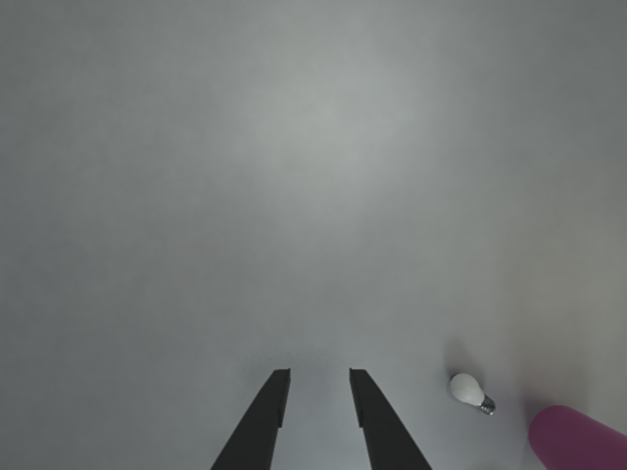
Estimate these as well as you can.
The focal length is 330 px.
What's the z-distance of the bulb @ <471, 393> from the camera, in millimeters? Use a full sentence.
The estimated depth of the bulb @ <471, 393> from the camera is 245 mm.
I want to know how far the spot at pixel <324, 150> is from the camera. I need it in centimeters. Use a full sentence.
The distance from the camera to the spot at pixel <324, 150> is 26.2 cm.
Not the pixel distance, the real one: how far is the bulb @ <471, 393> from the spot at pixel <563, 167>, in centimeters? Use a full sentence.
distance from the bulb @ <471, 393> to the spot at pixel <563, 167> is roughly 18.9 cm
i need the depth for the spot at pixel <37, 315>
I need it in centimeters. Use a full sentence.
Looking through the camera, the spot at pixel <37, 315> is about 26.4 cm away.
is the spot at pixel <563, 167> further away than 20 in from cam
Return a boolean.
False
